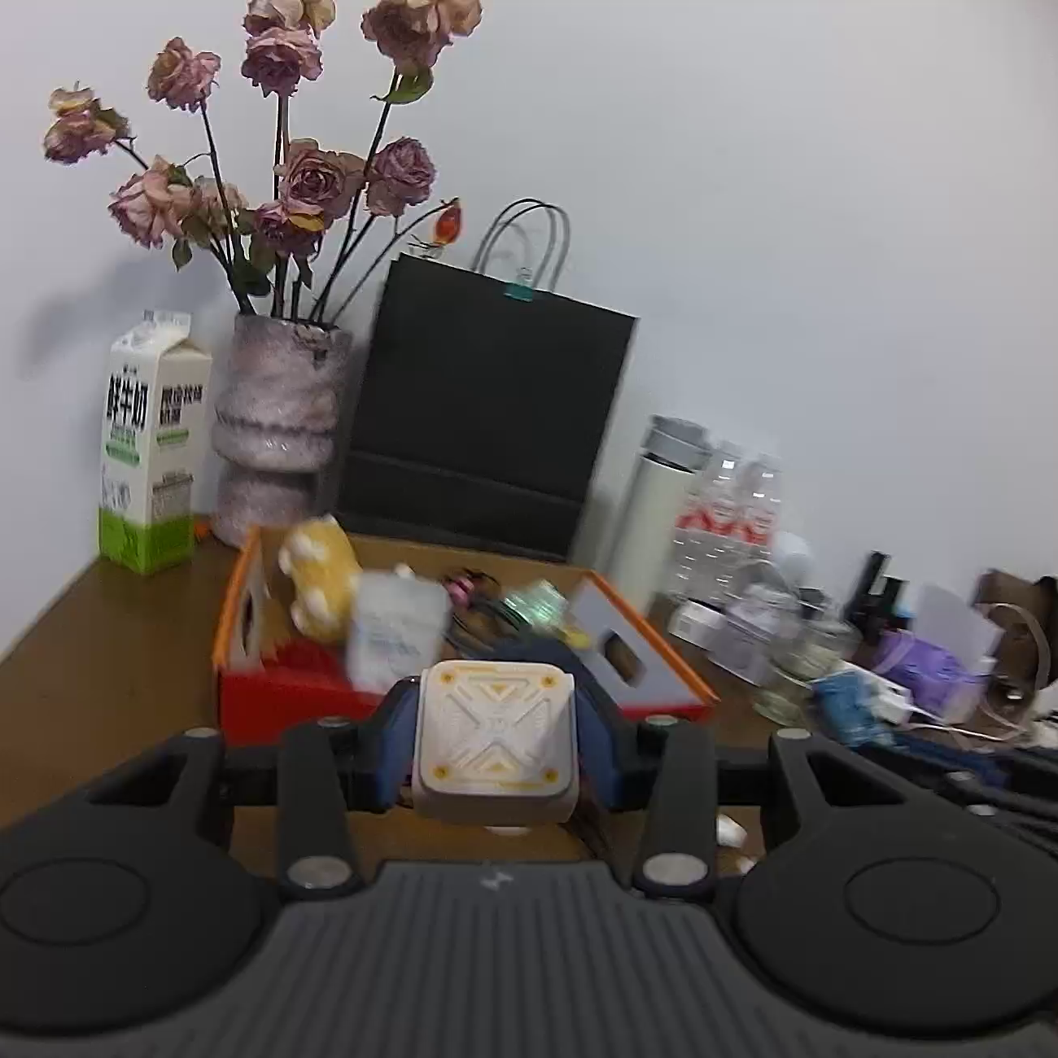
Does a rightward nudge carry the yellow plush toy away from the centre or toward the centre of the image?
A. away from the centre
B. toward the centre
B
Which half of the photo, left or right, would you crop off to get rid of the yellow plush toy?
A. right
B. left
B
Which side of the frame should the arm head for if it wants to touch the red cardboard box seen at (279, 701): left or right?
A. right
B. left
B
